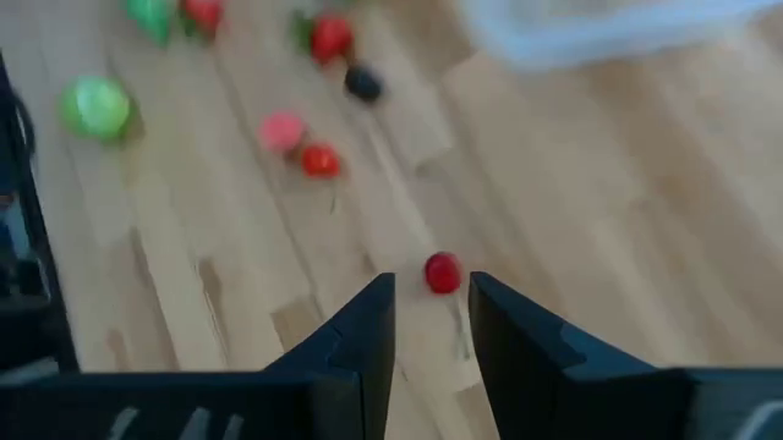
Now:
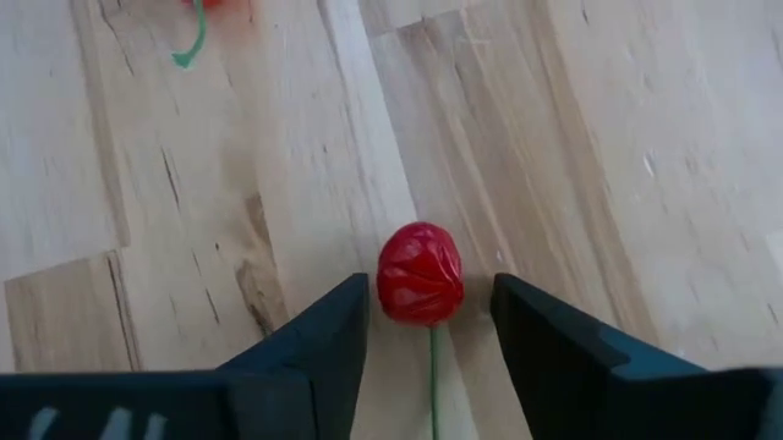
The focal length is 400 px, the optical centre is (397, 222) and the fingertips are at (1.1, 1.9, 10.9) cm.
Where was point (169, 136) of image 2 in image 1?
[325, 236]
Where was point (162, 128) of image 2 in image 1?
[321, 234]
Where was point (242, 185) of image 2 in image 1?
[360, 251]
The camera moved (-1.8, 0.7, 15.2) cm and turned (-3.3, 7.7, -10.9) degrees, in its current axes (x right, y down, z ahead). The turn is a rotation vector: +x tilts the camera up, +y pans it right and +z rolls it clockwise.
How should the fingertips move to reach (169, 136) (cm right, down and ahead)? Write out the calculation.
Same point in image 1: (325, 236)
Lens distortion: small
With the camera's turn undone = (325, 236) rotated by (3.3, -7.7, 10.9) degrees = (269, 194)
Disparity in x = 269 - 169 = 100 px
Pixels from centre = 269 - 397 = -128 px
Depth = (focal length × move right - pixels from centre × move ahead) / disparity = (400 × (-1.8) - (-128) × 15.2) / 100 = (-720 - (-1945.6)) / 100 = 1225.6 / 100 = 12.3 cm
Right of the camera = (x - centre x) × depth / focal length = (169 - 397) × 12.3 / 400 = -7.0 cm
Down from the camera = (y - centre y) × depth / focal length = (136 - 222) × 12.3 / 400 = -2.6 cm
From the fingertips = (right, down, depth) - fingertips = (-7.0, -2.6, 12.3) - (1.1, 1.9, 10.9) = (-8.1, -4.5, 1.4) cm
Between the fingers? no
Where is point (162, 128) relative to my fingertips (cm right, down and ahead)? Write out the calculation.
Same point in image 1: (321, 234)
Lens distortion: small
With the camera's turn undone = (321, 234) rotated by (3.3, -7.7, 10.9) degrees = (265, 191)
Disparity in x = 265 - 162 = 103 px
Pixels from centre = 265 - 397 = -132 px
Depth = (focal length × move right - pixels from centre × move ahead) / disparity = (400 × (-1.8) - (-132) × 15.2) / 103 = (-720 - (-2006.4)) / 103 = 1286.4 / 103 = 12.5 cm
Right of the camera = (x - centre x) × depth / focal length = (162 - 397) × 12.5 / 400 = -7.3 cm
Down from the camera = (y - centre y) × depth / focal length = (128 - 222) × 12.5 / 400 = -2.9 cm
From the fingertips = (right, down, depth) - fingertips = (-7.3, -2.9, 12.5) - (1.1, 1.9, 10.9) = (-8.4, -4.8, 1.6) cm
Between the fingers? no
